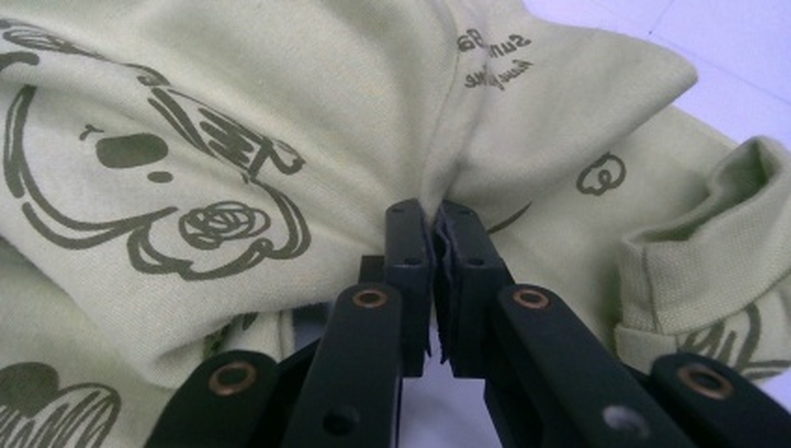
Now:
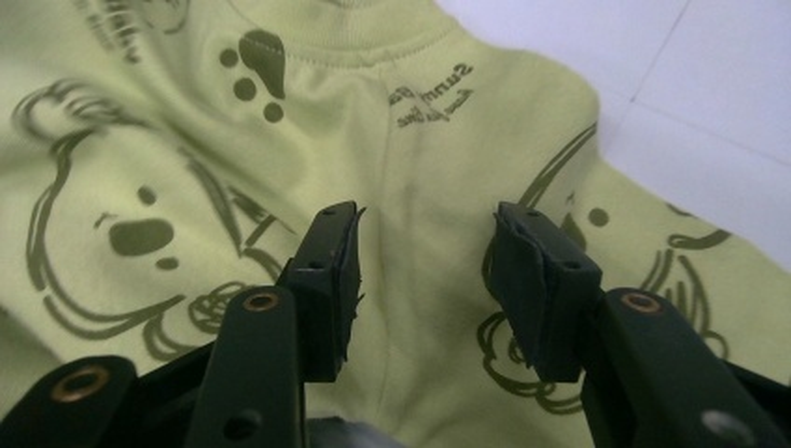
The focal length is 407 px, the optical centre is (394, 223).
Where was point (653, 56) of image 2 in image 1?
out of view
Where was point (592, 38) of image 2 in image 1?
out of view
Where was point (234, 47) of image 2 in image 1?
out of view
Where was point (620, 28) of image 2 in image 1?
out of view
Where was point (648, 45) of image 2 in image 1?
out of view
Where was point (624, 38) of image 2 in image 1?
out of view
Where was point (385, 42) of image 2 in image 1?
out of view
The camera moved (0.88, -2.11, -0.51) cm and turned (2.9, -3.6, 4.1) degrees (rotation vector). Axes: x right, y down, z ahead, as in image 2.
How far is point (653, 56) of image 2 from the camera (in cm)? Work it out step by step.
Same point in image 1: out of view, so can't triangulate
Depth ~ 14.1 cm
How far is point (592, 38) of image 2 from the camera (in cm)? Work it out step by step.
Same point in image 1: out of view, so can't triangulate
Depth ~ 14.6 cm
